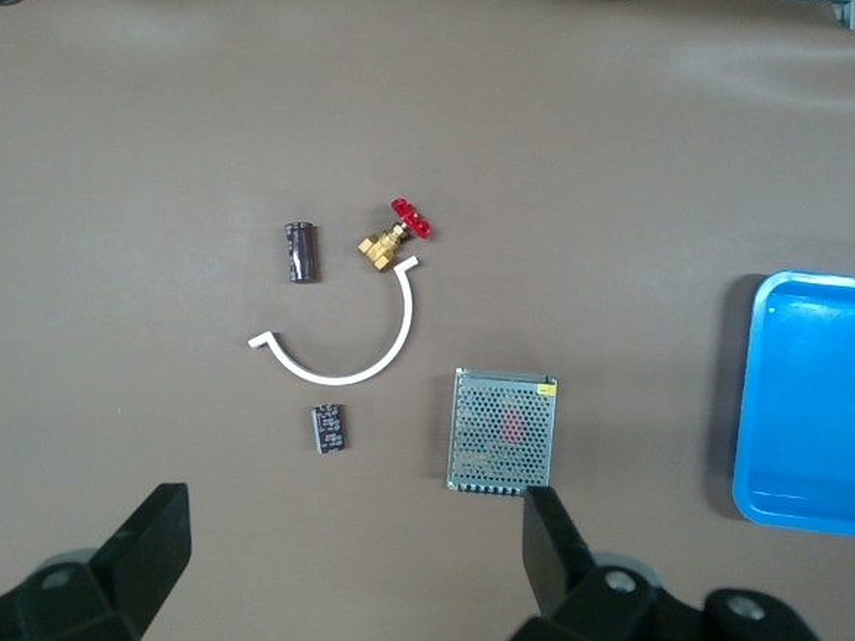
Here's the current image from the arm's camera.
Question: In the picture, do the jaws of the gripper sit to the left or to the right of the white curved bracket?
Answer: Right.

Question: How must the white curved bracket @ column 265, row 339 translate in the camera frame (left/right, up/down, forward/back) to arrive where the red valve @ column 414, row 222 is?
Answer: 0.156 metres to the right, 0.120 metres up, 0.017 metres back.

